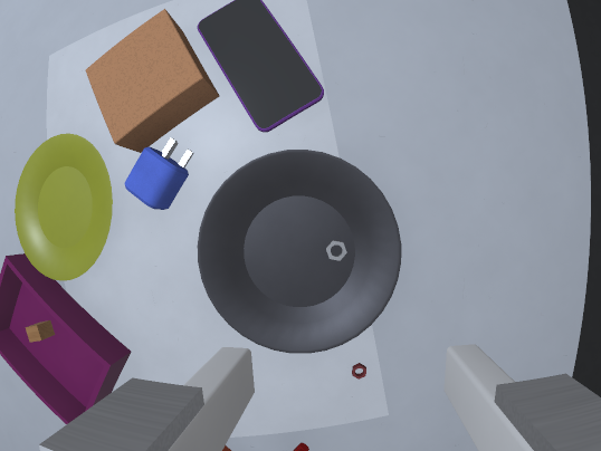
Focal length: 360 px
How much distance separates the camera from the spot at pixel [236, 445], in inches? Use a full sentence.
The camera is separated from the spot at pixel [236, 445] by 13.1 in.
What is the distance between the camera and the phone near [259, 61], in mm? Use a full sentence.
Seen from the camera, the phone near [259, 61] lies at a depth of 314 mm.
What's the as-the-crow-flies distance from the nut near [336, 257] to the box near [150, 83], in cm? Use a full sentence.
The 3D distance between the nut near [336, 257] and the box near [150, 83] comes to 22.5 cm.
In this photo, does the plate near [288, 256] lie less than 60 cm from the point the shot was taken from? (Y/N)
Y
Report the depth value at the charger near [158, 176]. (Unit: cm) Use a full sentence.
Measured from the camera, the charger near [158, 176] is 29.2 cm away.
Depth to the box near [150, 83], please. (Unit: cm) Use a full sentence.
From where the picture was taken, the box near [150, 83] is about 28.1 cm away.
